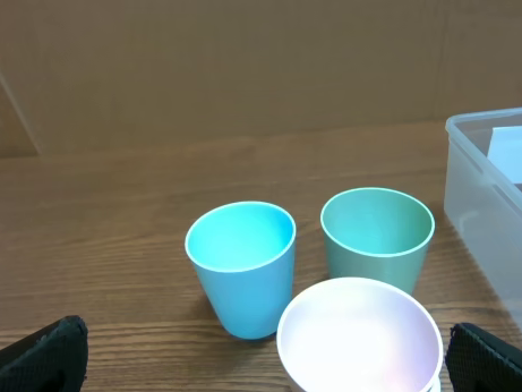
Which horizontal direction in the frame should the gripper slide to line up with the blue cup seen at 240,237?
Left
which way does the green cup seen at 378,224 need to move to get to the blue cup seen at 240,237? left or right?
Left
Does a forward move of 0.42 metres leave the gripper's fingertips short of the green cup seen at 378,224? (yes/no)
No
